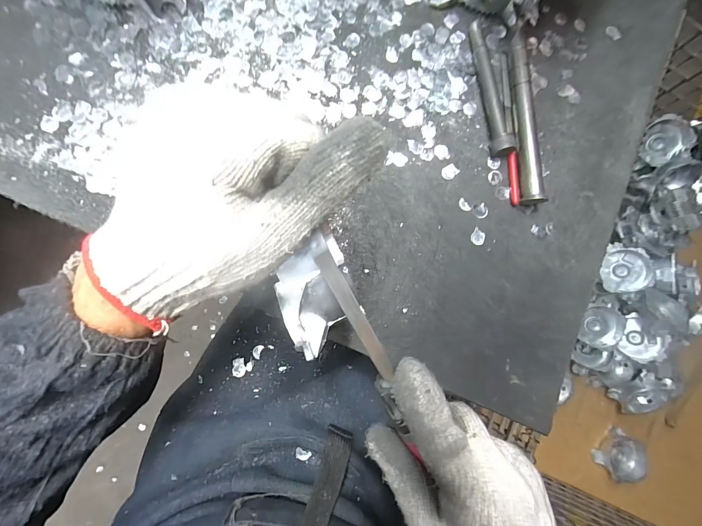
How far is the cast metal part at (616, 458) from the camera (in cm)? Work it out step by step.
Edge pixels: (601, 440), (645, 476)
Actual span across the line of sight ≈ 17.4 cm
Span in the image = √((645 - 601)² + (476 - 440)²) = 57 px
Focal length ≈ 320 px
Distance from the camera = focal length · actual span / span in the image = 320 · 17.4 / 57 = 97.7 cm
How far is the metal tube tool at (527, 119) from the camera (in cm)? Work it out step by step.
Edge pixels: (519, 33), (531, 204)
Actual span across the line of sight ≈ 18.3 cm
Span in the image = √((531 - 519)² + (204 - 33)²) = 171 px
Distance from the camera = focal length · actual span / span in the image = 320 · 18.3 / 171 = 34.2 cm
